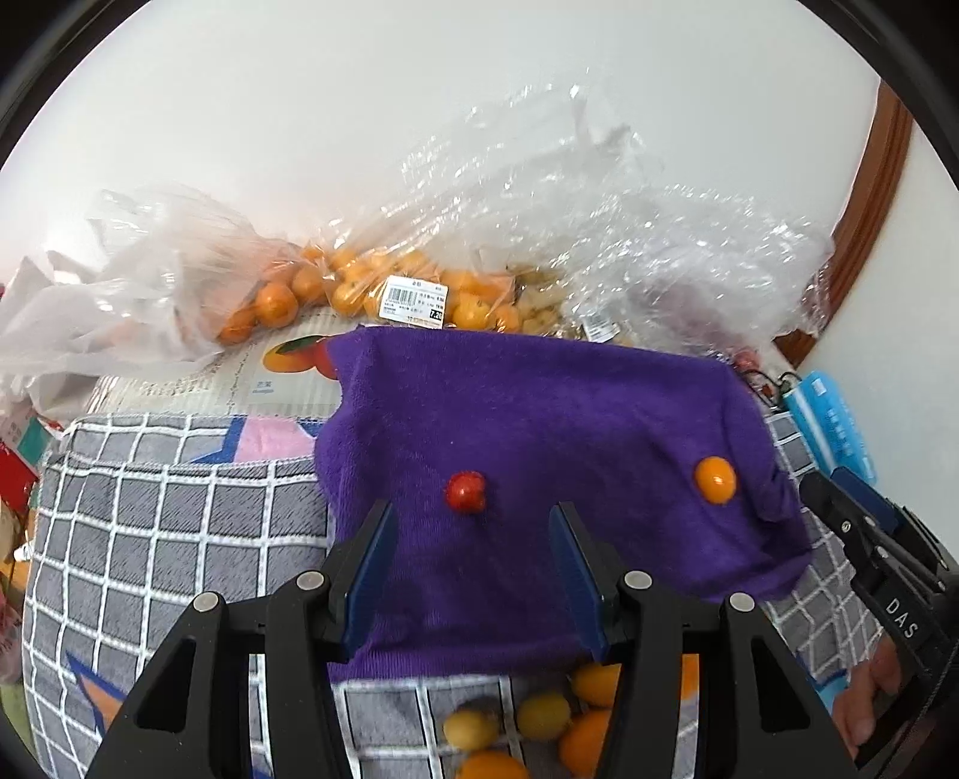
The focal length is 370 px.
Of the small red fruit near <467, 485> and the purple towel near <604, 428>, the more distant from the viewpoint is the purple towel.
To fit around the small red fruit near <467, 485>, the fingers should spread 2 centimetres.
